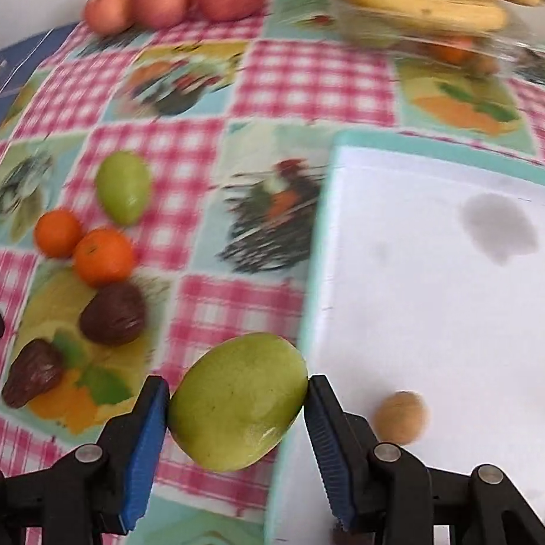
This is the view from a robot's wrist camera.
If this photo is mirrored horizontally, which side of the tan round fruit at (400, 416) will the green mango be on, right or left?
Right
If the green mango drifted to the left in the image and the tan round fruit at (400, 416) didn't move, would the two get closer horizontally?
No
